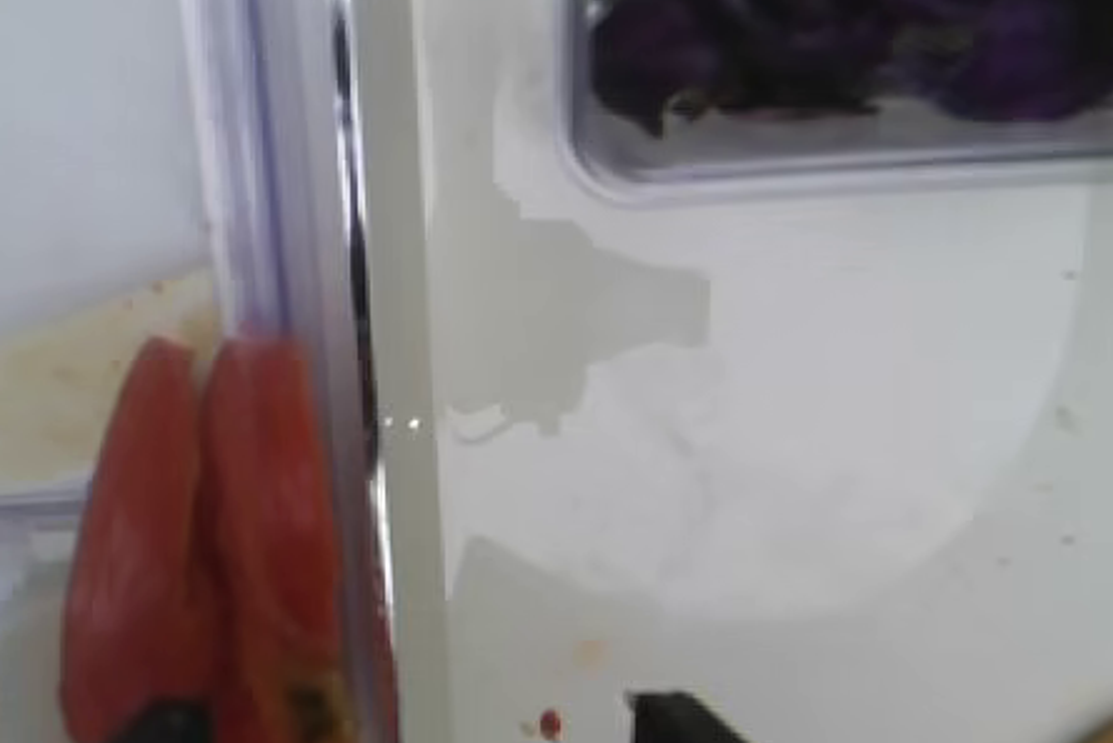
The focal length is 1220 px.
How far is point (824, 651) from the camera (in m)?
0.208
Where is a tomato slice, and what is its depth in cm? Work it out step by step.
Position in the image: (143, 611)
Opposite edges: (77, 544), (205, 550)
Size in the image = sqrt((205 - 77)^2 + (550 - 544)^2) = 128 px
Actual size ≈ 1.6 cm
Depth = focal length * actual size / size in the image = 1220 * 1.6 / 128 = 15.2 cm
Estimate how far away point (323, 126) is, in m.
0.181
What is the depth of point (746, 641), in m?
0.207
